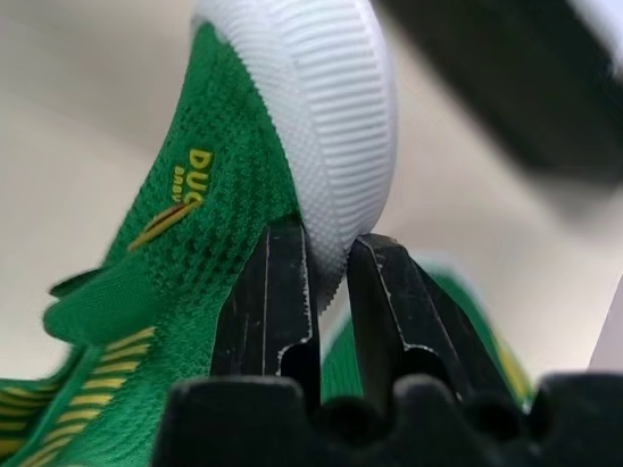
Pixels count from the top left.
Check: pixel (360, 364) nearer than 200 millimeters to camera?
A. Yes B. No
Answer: A.
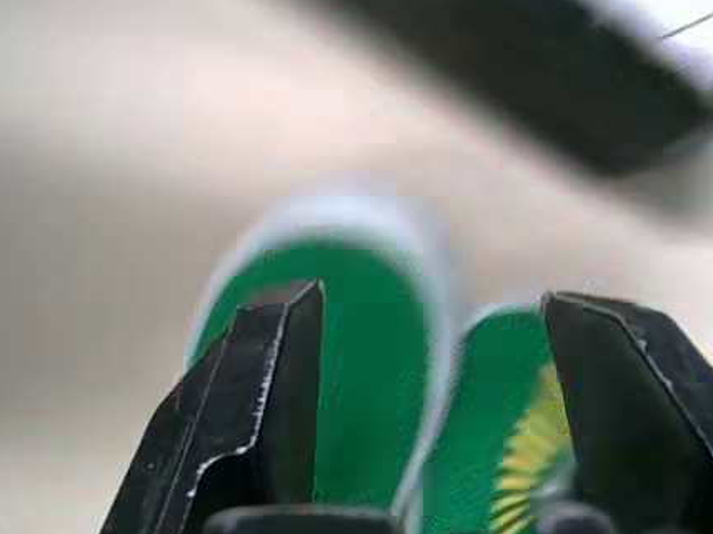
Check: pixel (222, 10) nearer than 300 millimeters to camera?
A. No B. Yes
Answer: B.
